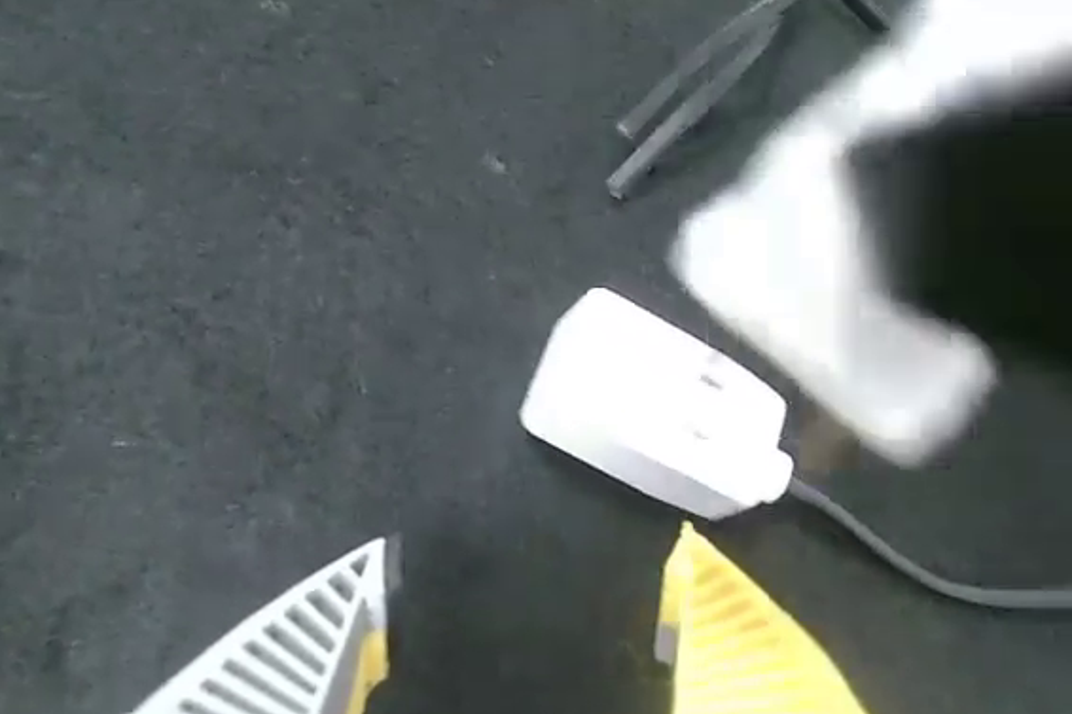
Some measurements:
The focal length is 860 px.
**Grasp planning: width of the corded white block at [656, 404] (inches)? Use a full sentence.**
The corded white block at [656, 404] measures 1.3 in across.

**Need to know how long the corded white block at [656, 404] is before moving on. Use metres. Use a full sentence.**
At its longest, the corded white block at [656, 404] measures roughly 0.058 m.

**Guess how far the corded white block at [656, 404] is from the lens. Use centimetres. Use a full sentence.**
The estimated depth of the corded white block at [656, 404] from the camera is 17.0 cm.

